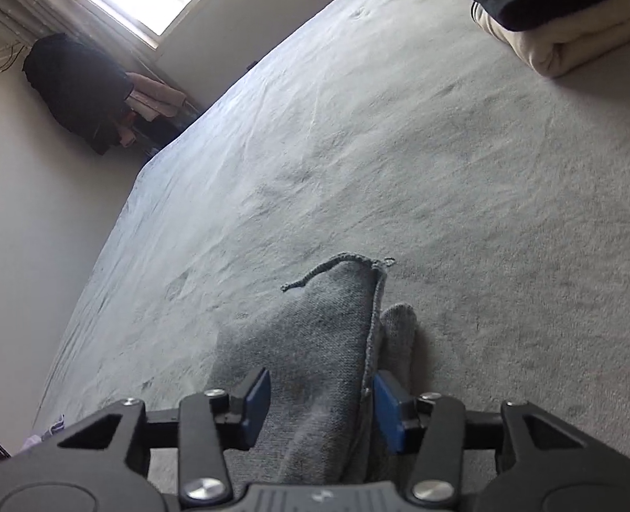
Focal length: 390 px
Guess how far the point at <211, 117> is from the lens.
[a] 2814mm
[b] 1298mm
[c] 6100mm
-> b
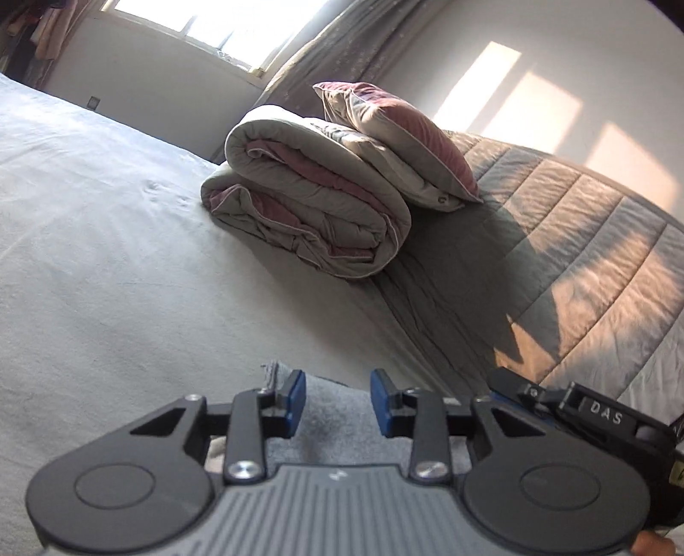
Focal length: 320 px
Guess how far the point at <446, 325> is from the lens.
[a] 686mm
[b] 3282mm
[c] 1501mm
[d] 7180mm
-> a
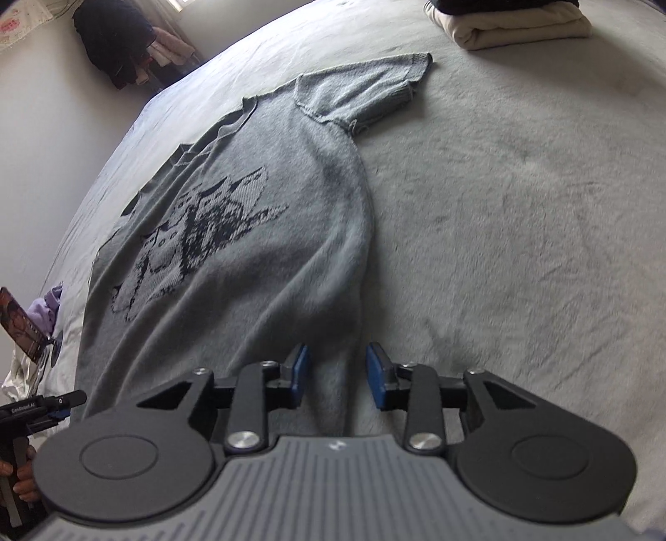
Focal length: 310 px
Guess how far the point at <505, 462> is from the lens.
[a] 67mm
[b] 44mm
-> b
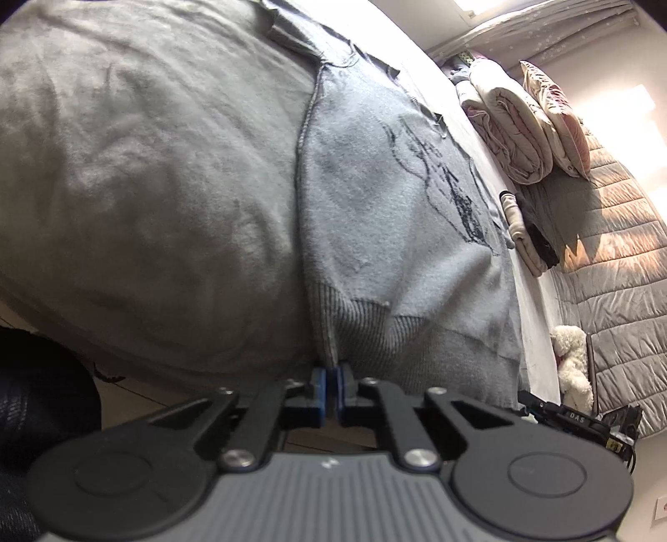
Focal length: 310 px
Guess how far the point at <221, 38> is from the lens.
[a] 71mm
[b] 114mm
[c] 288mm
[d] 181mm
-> d
